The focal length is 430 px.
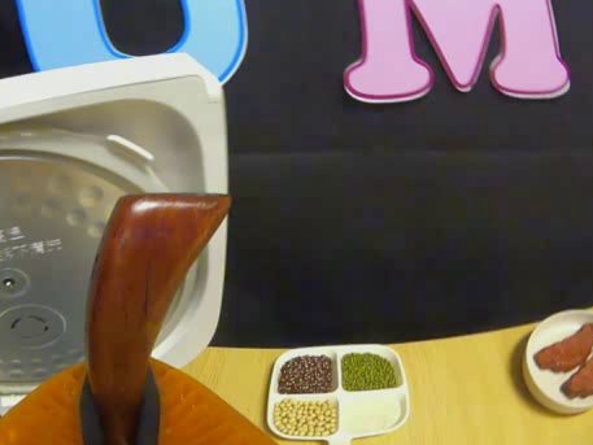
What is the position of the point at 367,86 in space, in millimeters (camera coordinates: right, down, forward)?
(98, -177, 480)

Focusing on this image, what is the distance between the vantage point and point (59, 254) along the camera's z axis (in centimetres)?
16.1

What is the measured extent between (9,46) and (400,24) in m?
0.492

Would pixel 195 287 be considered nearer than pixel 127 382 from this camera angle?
No

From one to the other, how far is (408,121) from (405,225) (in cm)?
15.7

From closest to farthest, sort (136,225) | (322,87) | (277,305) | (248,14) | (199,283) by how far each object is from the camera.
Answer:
(136,225)
(199,283)
(248,14)
(322,87)
(277,305)

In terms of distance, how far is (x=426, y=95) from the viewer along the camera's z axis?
1.617 feet

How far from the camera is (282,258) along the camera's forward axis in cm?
57.5

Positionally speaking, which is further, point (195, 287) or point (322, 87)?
point (322, 87)

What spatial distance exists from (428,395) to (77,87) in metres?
0.500

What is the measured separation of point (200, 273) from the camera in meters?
0.206

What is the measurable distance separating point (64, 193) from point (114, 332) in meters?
0.087

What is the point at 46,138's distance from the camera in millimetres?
126

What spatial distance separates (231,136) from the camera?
0.487 meters

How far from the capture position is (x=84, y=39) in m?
0.395

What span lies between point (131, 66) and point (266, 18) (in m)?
0.351

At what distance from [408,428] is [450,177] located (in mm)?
352

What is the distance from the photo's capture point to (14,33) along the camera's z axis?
0.368 meters

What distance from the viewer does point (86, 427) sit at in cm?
8.6

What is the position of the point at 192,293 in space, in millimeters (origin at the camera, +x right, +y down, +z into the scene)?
(-53, 43, 213)

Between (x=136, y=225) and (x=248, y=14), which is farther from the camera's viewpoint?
(x=248, y=14)

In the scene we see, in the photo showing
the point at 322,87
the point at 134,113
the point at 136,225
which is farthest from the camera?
the point at 322,87

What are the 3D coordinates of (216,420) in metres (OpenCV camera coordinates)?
(-0.016, 0.061, 0.100)
